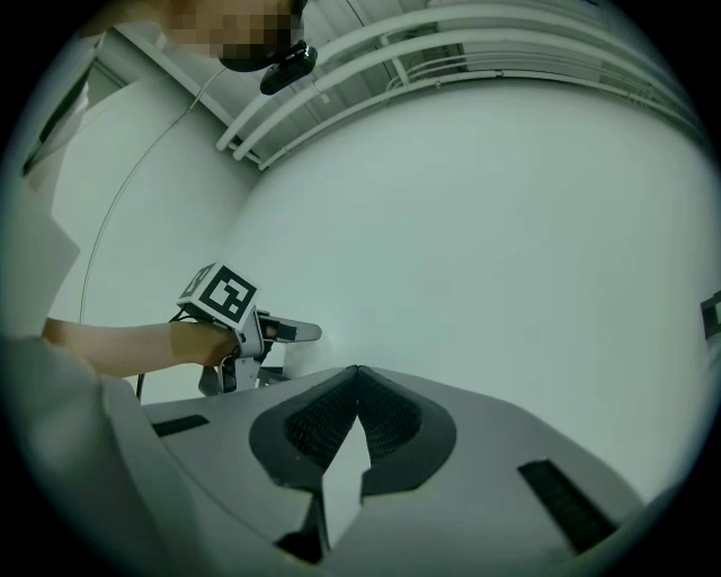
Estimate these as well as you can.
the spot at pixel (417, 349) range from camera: 28 centimetres
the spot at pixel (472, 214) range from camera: 31 centimetres
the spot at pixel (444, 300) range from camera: 28 centimetres
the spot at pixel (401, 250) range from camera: 36 centimetres
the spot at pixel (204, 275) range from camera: 15 centimetres
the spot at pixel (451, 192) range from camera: 36 centimetres
